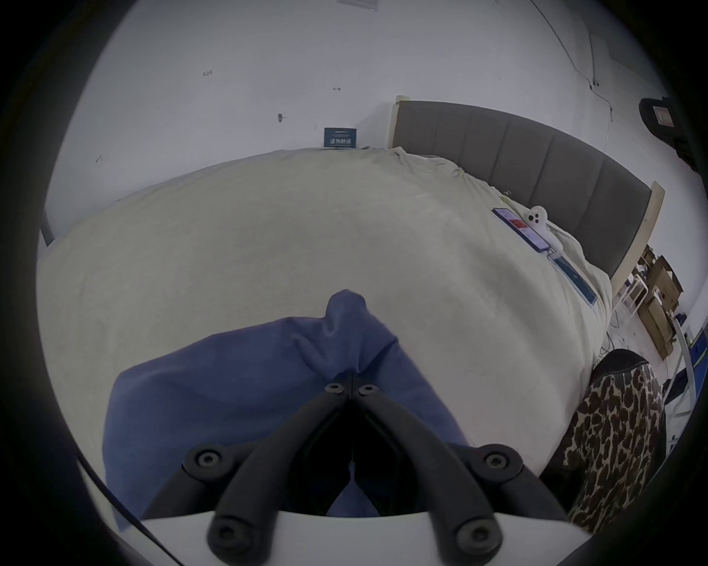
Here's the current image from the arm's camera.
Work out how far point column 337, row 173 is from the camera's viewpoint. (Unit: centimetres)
49.4
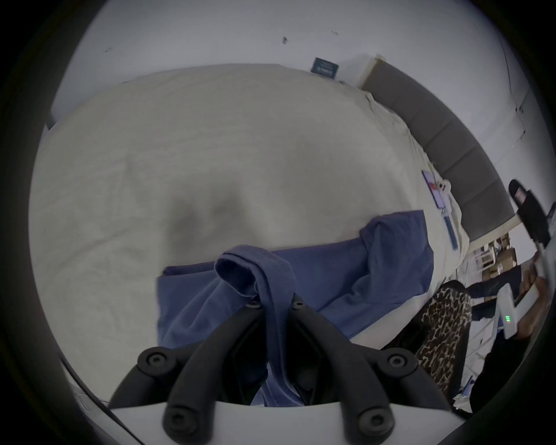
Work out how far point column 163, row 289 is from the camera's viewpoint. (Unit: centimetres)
15.5
